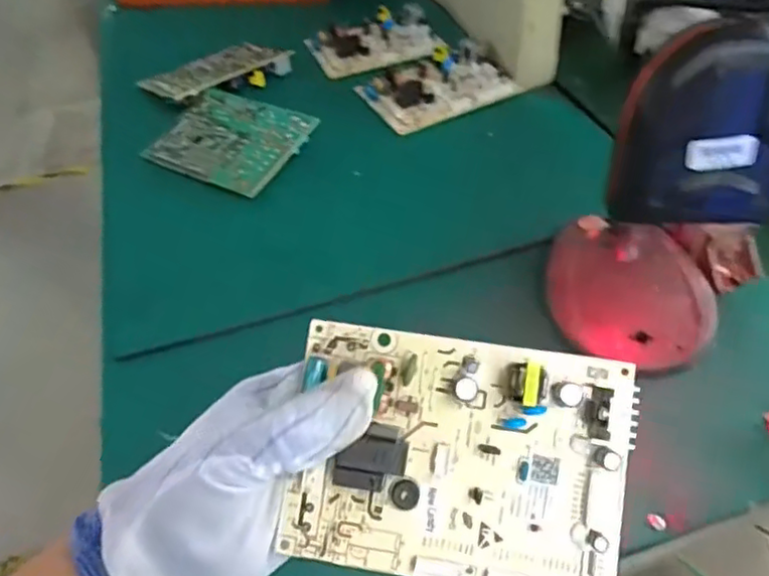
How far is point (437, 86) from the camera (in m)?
0.632
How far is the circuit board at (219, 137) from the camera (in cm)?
58.8
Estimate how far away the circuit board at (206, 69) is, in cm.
67.6
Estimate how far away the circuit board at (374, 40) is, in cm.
72.1
